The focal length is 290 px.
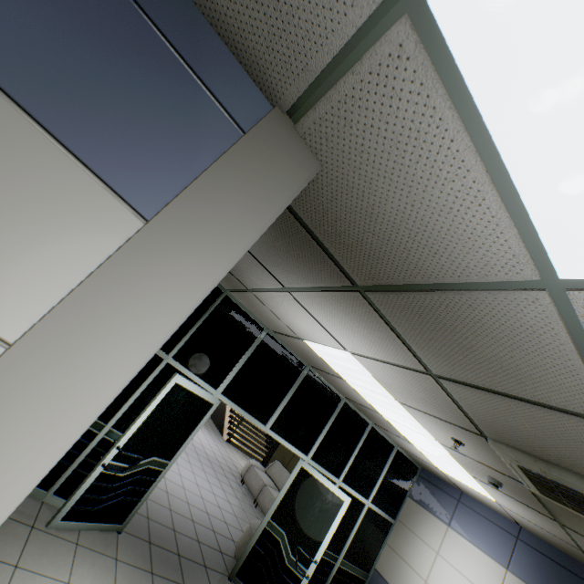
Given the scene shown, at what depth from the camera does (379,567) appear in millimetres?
5891

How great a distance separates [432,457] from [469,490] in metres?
1.17

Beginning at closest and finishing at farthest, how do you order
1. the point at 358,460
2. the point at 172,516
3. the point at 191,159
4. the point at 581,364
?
the point at 191,159 < the point at 581,364 < the point at 172,516 < the point at 358,460

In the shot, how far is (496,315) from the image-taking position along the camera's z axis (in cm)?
132

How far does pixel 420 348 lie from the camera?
2033 millimetres

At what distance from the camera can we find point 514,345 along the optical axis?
4.61 ft

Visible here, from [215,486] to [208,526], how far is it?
2.05 m

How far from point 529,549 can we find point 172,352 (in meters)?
6.44

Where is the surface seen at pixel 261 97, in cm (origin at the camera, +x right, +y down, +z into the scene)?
(-12, -76, 115)

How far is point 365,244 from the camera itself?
1495 mm

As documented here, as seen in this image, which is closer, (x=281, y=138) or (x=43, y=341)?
(x=43, y=341)

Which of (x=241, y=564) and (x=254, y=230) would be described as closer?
(x=254, y=230)

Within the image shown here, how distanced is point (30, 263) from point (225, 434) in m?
13.9

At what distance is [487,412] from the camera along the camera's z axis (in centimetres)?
219

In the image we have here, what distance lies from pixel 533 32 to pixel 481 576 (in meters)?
7.28

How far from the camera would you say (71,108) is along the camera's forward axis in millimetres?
855

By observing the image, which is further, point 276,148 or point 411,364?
point 411,364

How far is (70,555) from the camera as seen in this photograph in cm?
304

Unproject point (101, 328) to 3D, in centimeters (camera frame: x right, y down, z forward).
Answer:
(-57, 11, 87)

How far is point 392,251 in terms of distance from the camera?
1409 millimetres

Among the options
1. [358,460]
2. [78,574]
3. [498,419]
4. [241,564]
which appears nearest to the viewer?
[498,419]

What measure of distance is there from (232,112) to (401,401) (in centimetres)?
337

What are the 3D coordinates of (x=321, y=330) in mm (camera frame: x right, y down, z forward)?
(318, 415, 3127)
